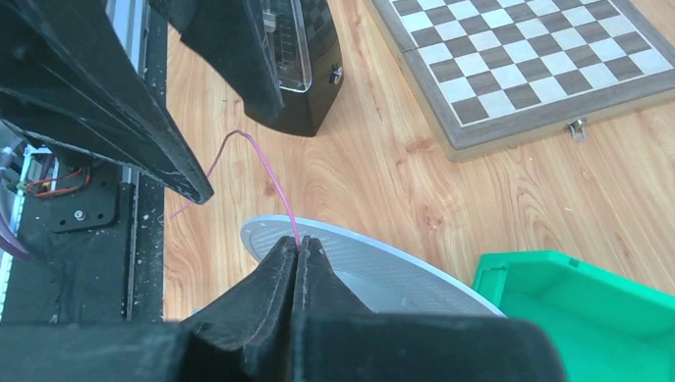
camera depth of the surface at 189,169 (m) = 0.154
camera depth of the surface at 91,227 (m) = 0.419
camera depth of the surface at 120,237 (m) = 0.421
camera depth of the surface at 625,345 (m) = 0.370
camera depth of the surface at 542,197 (m) = 0.441
camera depth of the surface at 572,331 (m) = 0.375
sensor-to-surface at 511,15 distance (m) = 0.532
